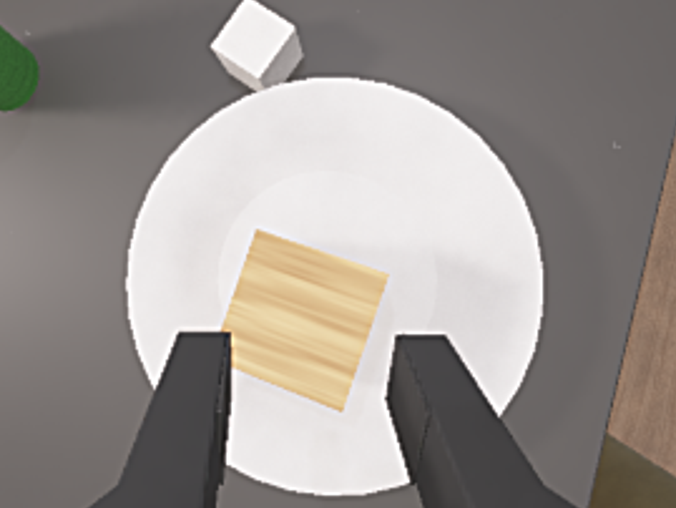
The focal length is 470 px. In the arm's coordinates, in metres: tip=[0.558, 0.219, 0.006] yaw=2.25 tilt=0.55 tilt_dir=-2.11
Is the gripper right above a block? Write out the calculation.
Block: at (302, 318)
Where the gripper would land: (339, 320)
Gap right in the picture ≈ -0.015 m
Gap up in the picture ≈ 0.001 m
Picture right, in the arm's axes = (cos(yaw), sin(yaw)) = (cos(2.25), sin(2.25)) = (-0.628, 0.778)
Picture up, in the arm's axes = (-sin(yaw), cos(yaw)) = (-0.778, -0.628)
Move = gap right · picture right + gap up · picture up = -0.015 · (-0.628, 0.778) + 0.001 · (-0.778, -0.628) = (0.009, -0.012) m
Goal = tip + move = (0.558, 0.219) + (0.009, -0.012) = (0.567, 0.207) m
Distance to move = √(0.009² + (-0.012)²) = 0.015 m
Lined up (within 0.02 m)? 0.015 < 0.02, so yes
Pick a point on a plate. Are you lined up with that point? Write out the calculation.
Plate: at (355, 204)
Where the gripper would land: (339, 320)
Gap right in the picture ≈ 0.006 m
Gap up in the picture ≈ 0.058 m
Picture right, in the arm's axes = (cos(yaw), sin(yaw)) = (cos(2.25), sin(2.25)) = (-0.628, 0.778)
Picture up, in the arm's axes = (-sin(yaw), cos(yaw)) = (-0.778, -0.628)
Move = gap right · picture right + gap up · picture up = 0.006 · (-0.628, 0.778) + 0.058 · (-0.778, -0.628) = (-0.049, -0.032) m
Goal = tip + move = (0.558, 0.219) + (-0.049, -0.032) = (0.509, 0.187) m
Distance to move = √((-0.049)² + (-0.032)²) = 0.059 m
Lined up (within 0.02 m)? 0.059 ≥ 0.02, so no
